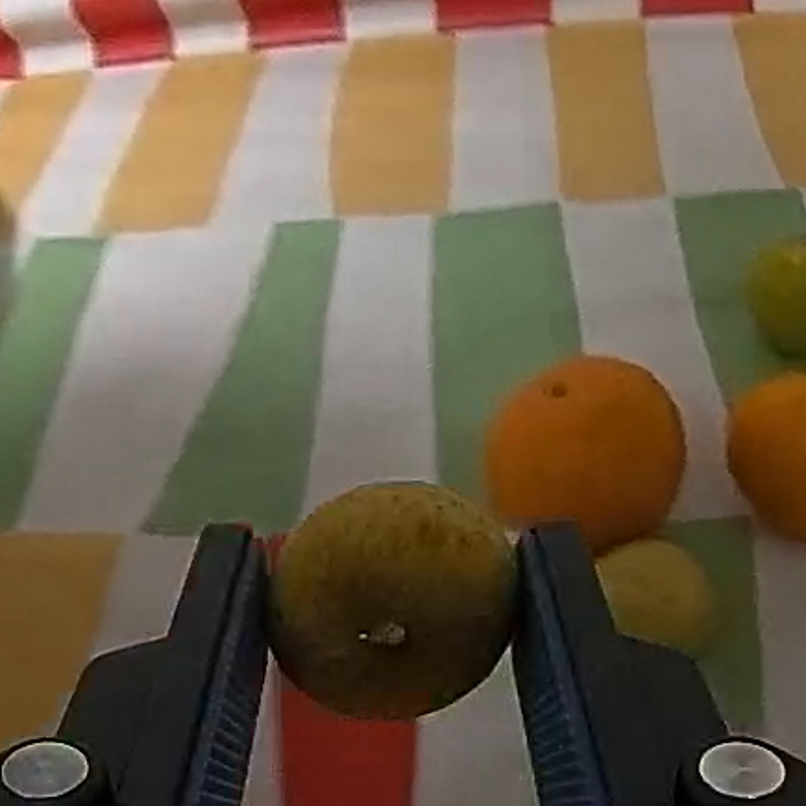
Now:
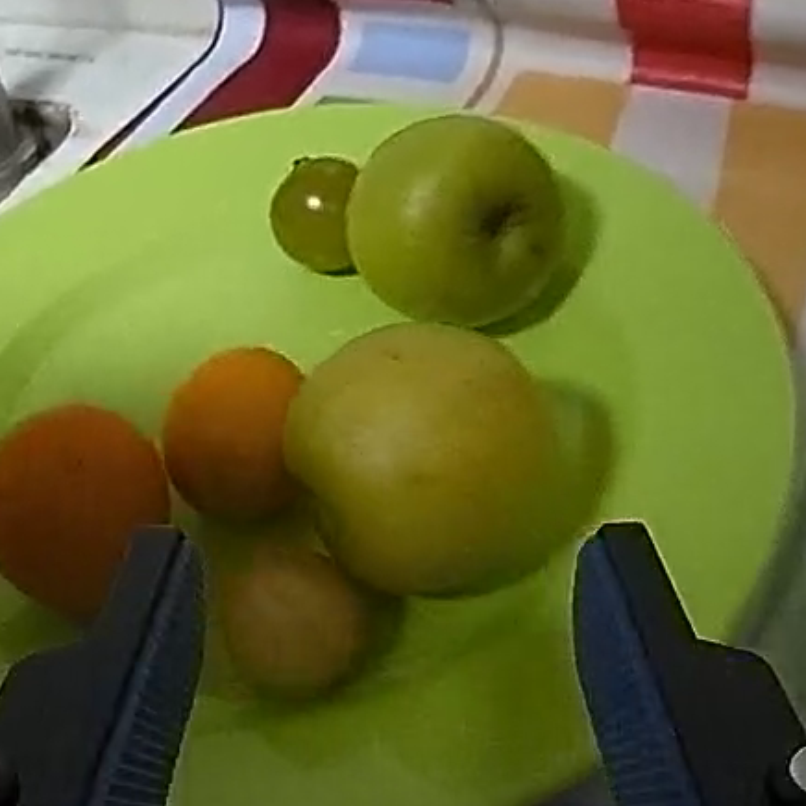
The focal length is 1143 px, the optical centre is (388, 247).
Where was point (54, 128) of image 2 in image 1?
out of view
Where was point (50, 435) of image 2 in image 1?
out of view
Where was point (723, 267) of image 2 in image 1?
out of view
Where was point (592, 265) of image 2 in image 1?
out of view
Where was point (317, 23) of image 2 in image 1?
out of view
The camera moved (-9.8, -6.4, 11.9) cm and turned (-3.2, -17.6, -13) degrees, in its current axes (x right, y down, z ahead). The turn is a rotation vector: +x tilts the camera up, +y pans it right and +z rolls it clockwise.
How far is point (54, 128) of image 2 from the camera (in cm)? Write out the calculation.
Same point in image 1: out of view, so can't triangulate
Depth by eye ≈ 40.8 cm
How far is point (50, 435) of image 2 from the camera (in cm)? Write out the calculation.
Same point in image 1: out of view, so can't triangulate
Depth by eye ≈ 20.8 cm
